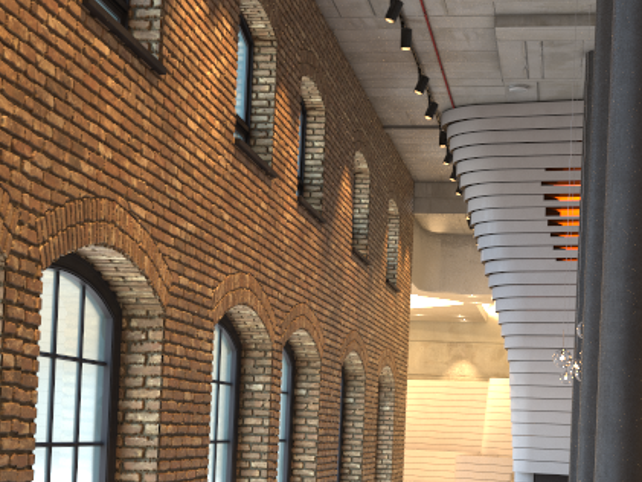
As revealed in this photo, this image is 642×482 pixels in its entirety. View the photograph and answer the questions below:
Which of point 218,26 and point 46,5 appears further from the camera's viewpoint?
point 218,26

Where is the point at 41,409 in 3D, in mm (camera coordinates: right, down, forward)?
(-1751, 1055, 8347)

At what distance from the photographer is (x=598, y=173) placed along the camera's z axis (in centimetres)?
1072

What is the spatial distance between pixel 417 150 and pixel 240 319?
34.8ft

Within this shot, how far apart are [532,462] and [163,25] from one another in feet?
37.4

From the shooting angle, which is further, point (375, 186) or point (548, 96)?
point (375, 186)

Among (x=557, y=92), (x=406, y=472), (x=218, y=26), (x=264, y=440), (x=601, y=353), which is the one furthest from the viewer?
(x=406, y=472)

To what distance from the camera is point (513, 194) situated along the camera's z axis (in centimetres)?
1947

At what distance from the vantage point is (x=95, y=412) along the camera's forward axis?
30.6ft

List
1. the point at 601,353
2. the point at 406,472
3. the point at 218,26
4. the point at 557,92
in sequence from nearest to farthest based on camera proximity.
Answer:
1. the point at 601,353
2. the point at 218,26
3. the point at 557,92
4. the point at 406,472

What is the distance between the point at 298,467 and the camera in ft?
52.5

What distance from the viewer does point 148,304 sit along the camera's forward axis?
9622mm

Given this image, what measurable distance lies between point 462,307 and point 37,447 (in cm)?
2768

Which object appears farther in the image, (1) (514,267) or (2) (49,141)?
(1) (514,267)

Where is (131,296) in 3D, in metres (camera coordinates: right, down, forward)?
(-1.34, 0.40, 9.53)

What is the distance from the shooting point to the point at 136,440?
377 inches

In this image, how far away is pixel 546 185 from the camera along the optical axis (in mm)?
19425

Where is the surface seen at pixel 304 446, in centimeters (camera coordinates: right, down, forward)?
(-20, 247, 1603)

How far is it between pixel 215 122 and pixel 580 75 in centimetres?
765

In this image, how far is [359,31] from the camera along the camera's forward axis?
16.4 m

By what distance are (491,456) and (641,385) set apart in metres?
26.1

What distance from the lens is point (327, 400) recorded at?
16.6m

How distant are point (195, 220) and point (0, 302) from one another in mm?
3699
